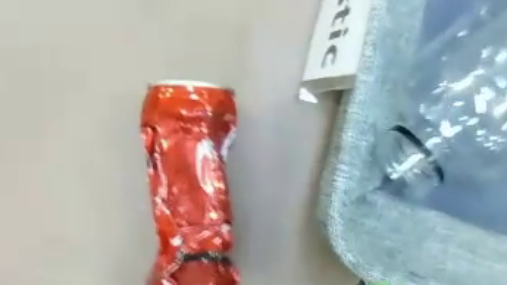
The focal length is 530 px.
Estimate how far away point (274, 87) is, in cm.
32.4
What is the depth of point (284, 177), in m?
0.320
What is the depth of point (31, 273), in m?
0.339
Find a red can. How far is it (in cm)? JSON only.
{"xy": [188, 118], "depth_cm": 28.2}
